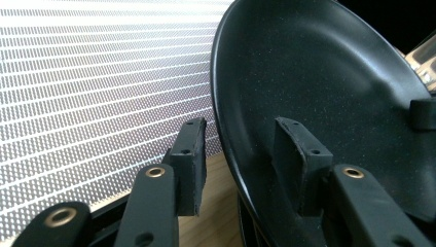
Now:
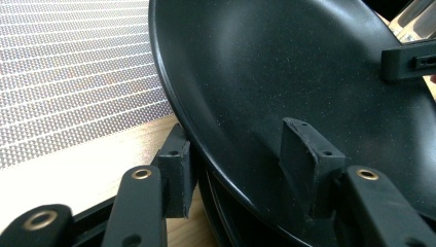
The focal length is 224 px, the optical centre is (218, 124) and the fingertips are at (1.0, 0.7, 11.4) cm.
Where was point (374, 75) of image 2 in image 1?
[402, 122]
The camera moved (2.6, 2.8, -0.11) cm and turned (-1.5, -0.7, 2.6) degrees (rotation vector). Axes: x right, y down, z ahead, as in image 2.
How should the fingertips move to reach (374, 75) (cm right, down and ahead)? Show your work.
Match in image 1: (402, 122)
Lens distortion: small
Without the rotation = (402, 122) rotated by (1.5, 0.7, -2.6) degrees = (406, 108)
Shift in y = 108 - 75 = 33 px
Pixels from centre = 108 - 124 = -16 px
Depth = (focal length * move down - pixels from centre * move ahead) / shift = (224 * 2.8 - (-16) * (-0.11)) / 33 = (627.2 - 1.76) / 33 = 625.44 / 33 = 19.0 cm
Right of the camera: about 13.4 cm
Down from the camera: about -4.2 cm
Offset = (right, down, depth) - fingertips = (13.4, -4.2, 19.0) - (1.0, 0.7, 11.4) = (12.4, -4.9, 7.6) cm
Between the fingers? no
